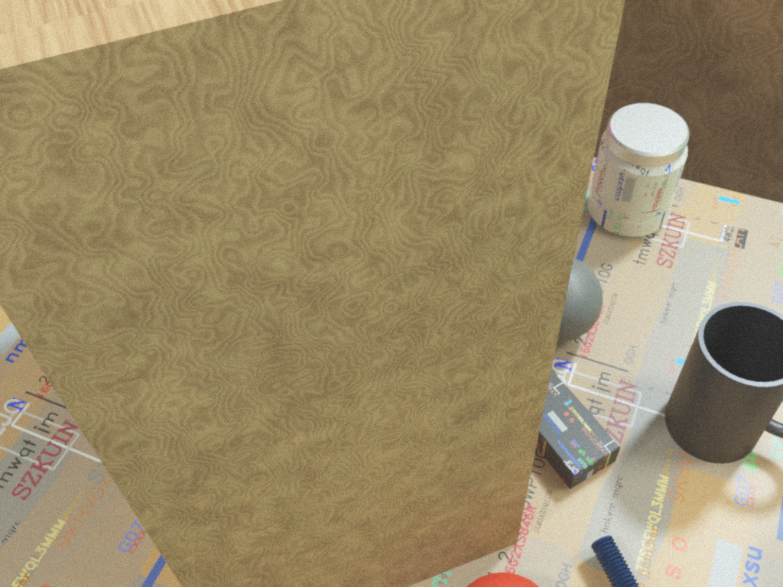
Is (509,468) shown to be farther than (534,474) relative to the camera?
No

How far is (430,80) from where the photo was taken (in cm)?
24.6

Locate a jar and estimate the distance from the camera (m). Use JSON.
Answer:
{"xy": [638, 169], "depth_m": 0.672}

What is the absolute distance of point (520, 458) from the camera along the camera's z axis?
0.467m

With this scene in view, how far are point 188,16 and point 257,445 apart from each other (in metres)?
0.200

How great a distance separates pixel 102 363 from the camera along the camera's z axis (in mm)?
284

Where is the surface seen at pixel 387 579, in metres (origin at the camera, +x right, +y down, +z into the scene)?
(-0.003, 0.178, 0.529)

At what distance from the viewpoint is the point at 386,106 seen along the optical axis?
0.247m

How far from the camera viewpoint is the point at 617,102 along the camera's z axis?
3.728 ft

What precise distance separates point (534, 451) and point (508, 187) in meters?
0.216

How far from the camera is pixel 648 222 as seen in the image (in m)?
0.714

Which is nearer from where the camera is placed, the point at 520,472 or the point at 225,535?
the point at 225,535

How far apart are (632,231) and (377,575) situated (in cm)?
37.1

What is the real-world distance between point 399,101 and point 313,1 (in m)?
0.044

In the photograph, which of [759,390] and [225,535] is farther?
[759,390]

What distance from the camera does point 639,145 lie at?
26.16 inches

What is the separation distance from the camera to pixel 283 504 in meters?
0.405

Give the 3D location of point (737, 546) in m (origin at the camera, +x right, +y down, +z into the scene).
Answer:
(0.228, 0.167, 0.561)
